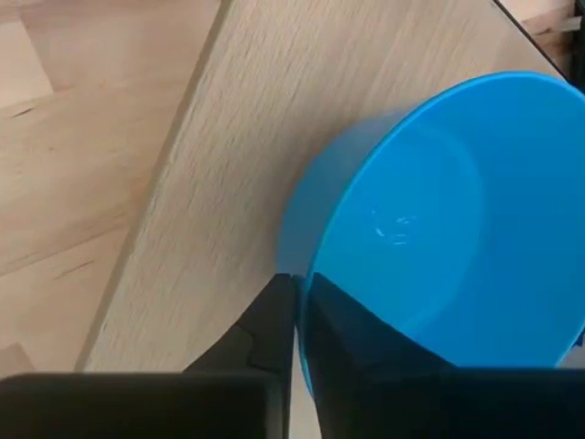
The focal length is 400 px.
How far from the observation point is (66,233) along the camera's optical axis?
0.792 feet

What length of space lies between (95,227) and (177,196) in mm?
154

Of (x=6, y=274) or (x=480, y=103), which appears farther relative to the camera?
(x=6, y=274)

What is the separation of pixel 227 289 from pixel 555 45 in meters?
0.454

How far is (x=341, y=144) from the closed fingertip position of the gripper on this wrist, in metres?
0.051

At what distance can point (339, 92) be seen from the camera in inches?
5.73

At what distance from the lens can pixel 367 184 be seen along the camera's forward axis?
14.4 cm

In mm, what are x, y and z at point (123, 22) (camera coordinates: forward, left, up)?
(228, 101, 118)

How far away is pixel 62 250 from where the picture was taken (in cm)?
24.3

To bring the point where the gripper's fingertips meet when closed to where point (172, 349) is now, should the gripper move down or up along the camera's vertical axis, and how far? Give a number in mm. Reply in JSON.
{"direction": "down", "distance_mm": 28}

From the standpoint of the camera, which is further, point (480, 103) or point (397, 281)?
point (397, 281)

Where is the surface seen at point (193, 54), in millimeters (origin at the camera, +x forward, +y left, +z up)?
(253, 65, 107)

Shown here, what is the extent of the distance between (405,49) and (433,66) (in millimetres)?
17

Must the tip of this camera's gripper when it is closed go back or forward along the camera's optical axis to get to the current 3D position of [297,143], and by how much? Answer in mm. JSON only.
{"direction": "forward", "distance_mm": 33}

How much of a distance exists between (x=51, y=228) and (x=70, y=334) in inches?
3.02

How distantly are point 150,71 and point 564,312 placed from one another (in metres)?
0.246

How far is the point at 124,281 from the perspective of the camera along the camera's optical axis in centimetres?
12.4

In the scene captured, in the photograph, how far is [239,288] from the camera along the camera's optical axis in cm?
14.6

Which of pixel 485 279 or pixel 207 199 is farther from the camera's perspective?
pixel 485 279

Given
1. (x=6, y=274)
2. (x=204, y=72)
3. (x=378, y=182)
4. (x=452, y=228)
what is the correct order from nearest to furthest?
(x=204, y=72) < (x=378, y=182) < (x=452, y=228) < (x=6, y=274)

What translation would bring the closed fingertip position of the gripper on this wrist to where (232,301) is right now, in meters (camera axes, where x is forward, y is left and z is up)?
(0.036, 0.024, -0.011)

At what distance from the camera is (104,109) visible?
0.770 feet

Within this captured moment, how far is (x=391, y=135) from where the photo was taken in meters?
0.098

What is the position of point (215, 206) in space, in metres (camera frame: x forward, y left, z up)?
(0.133, 0.027, 0.004)

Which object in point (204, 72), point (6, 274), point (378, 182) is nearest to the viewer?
point (204, 72)

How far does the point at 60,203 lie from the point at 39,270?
0.046 m

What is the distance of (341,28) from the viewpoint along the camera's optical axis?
0.455ft
